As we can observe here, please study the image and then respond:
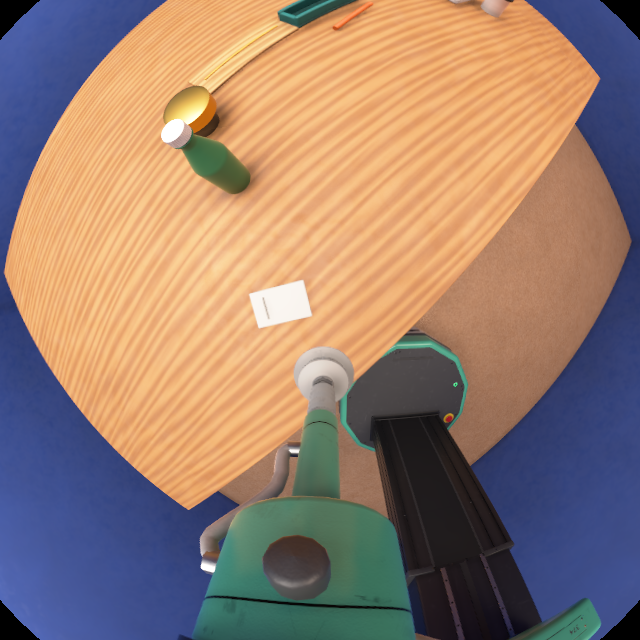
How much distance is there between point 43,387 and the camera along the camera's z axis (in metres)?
0.87

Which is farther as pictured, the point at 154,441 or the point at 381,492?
the point at 381,492

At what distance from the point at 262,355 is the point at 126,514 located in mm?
1463

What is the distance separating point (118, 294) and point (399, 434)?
0.94 m

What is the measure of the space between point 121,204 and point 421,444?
1059 millimetres

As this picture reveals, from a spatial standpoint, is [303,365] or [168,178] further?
[168,178]

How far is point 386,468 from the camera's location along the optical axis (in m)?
0.68

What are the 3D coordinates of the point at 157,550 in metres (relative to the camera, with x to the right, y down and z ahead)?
(-0.881, 1.250, 0.778)

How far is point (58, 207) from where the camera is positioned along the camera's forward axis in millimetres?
342

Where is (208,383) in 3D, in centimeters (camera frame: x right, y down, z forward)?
(-19.6, 11.1, 41.2)

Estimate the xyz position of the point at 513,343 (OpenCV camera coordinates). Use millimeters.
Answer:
(1060, 129, 1122)

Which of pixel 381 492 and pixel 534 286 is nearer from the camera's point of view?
pixel 534 286

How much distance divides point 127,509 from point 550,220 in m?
2.87

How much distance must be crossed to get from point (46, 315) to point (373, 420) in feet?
3.85

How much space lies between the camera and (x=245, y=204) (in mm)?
343

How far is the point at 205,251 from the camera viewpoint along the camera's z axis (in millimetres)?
361

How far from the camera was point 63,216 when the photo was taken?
348 millimetres

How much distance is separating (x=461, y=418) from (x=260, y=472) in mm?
1244

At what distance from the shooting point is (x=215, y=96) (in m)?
0.30

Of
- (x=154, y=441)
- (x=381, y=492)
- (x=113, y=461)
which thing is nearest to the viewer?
(x=154, y=441)

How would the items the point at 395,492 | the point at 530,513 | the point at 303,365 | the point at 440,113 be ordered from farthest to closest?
the point at 530,513, the point at 395,492, the point at 440,113, the point at 303,365

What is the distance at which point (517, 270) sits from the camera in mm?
1036

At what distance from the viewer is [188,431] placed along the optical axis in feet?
1.45
